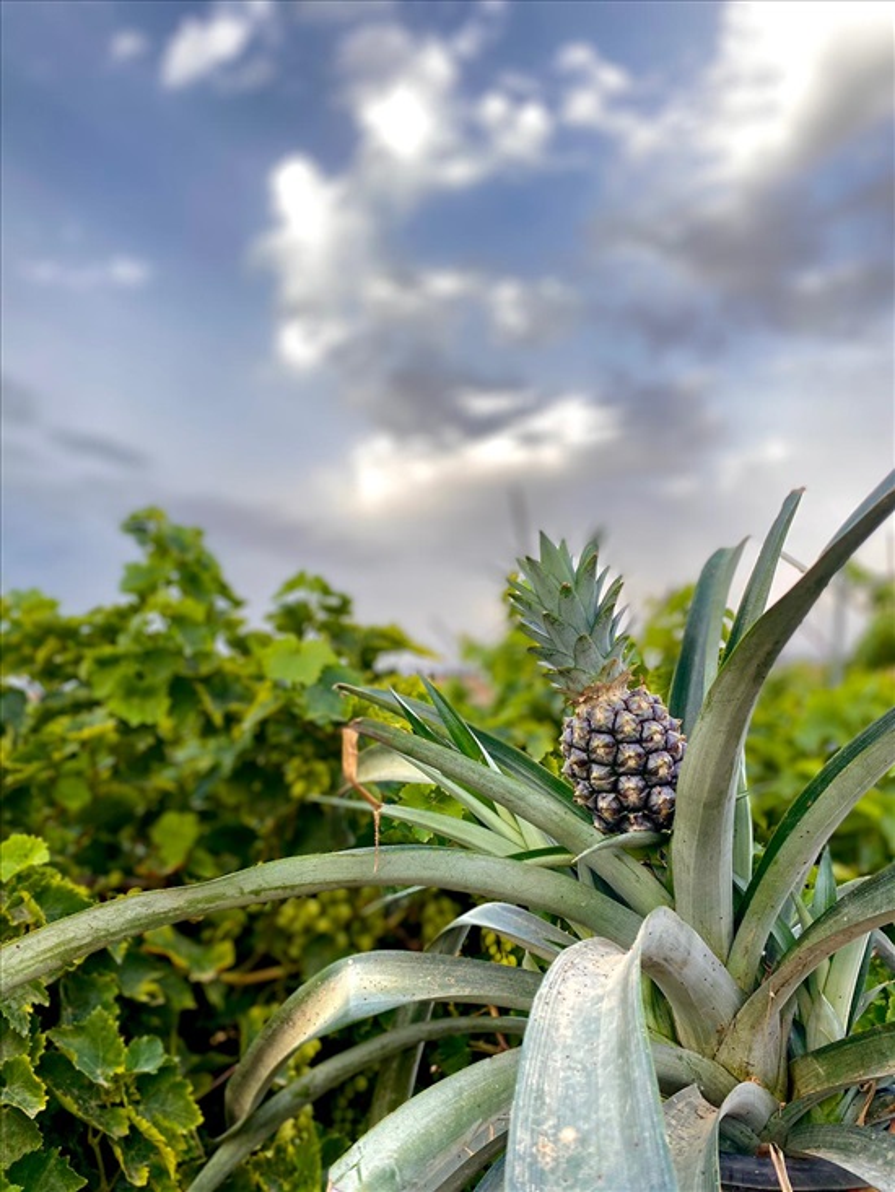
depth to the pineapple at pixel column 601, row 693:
111.5 centimeters
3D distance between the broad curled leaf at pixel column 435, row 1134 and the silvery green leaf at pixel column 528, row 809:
22.5 centimeters
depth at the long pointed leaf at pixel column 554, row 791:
117.3 centimeters
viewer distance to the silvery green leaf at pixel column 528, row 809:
108.5 centimeters
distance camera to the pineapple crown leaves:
113.0 centimeters
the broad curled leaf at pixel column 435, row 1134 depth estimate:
100.9 centimeters
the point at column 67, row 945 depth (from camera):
108.1 centimeters
